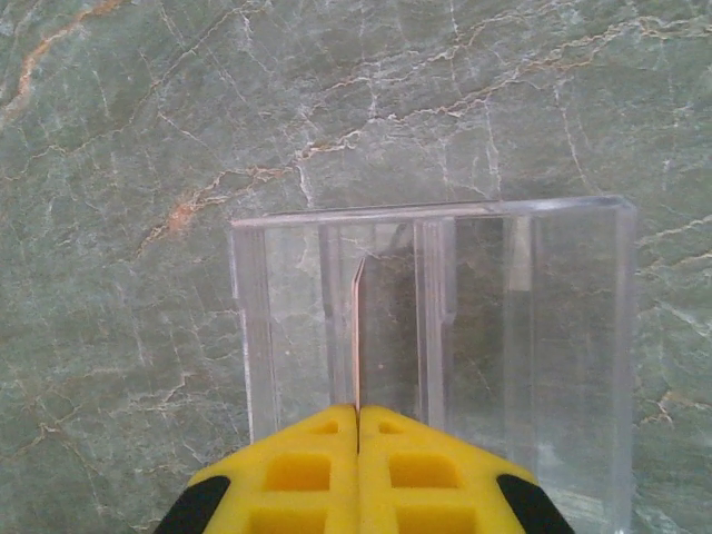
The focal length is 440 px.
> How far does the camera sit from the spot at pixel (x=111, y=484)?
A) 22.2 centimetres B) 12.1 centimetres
A
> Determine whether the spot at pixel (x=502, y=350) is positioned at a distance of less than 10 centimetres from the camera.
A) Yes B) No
B
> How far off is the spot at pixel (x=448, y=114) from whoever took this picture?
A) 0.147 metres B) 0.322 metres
A
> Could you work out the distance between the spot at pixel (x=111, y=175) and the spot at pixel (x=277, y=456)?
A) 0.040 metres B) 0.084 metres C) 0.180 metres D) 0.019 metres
C
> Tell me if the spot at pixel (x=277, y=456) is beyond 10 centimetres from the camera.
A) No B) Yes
A
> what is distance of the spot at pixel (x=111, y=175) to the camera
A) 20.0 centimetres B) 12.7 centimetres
A
